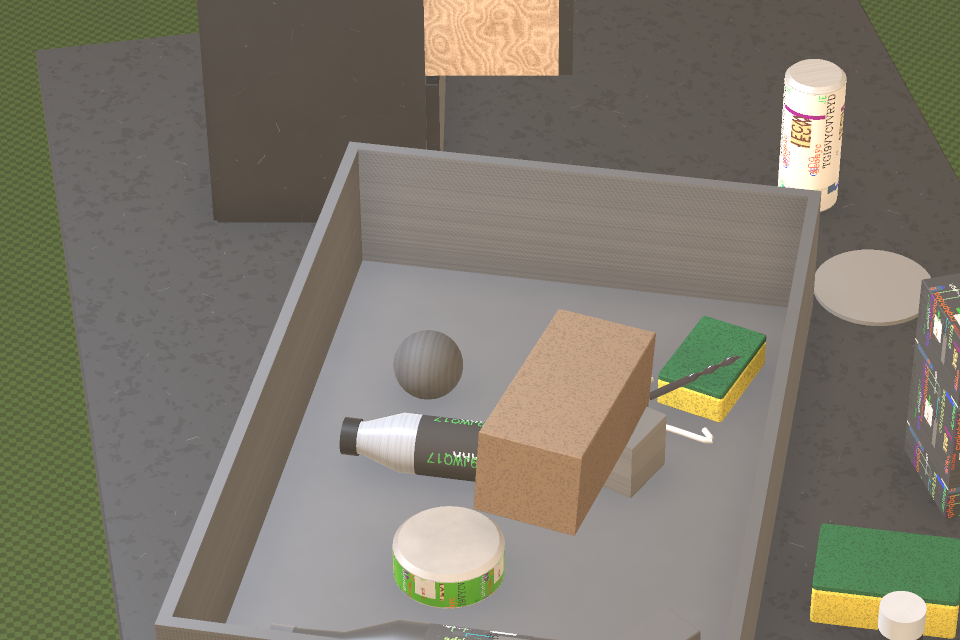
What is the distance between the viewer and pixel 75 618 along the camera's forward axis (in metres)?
3.594

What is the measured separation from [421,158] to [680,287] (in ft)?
0.810

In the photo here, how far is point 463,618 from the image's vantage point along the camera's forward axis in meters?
2.258

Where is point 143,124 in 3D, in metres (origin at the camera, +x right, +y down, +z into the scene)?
(-0.311, -0.181, 2.788)

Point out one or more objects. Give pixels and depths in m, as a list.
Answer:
- ball [428, 364]: 2.425 m
- can [449, 557]: 2.260 m

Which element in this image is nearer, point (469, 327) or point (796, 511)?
point (796, 511)

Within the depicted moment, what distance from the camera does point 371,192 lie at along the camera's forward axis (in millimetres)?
2567

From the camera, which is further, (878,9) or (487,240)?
(878,9)

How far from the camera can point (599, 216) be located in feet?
8.321

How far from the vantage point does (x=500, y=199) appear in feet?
8.351

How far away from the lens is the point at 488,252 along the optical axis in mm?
2582

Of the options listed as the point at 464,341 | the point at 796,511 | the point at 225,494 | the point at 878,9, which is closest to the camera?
the point at 225,494

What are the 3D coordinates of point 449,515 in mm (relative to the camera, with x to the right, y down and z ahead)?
(-23, 149, 2297)

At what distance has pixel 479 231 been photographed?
2.570 m

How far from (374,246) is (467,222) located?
0.090 m

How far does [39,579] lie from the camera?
3.648 metres

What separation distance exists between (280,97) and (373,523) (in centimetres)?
43.2

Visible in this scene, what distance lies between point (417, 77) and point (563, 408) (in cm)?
43.6
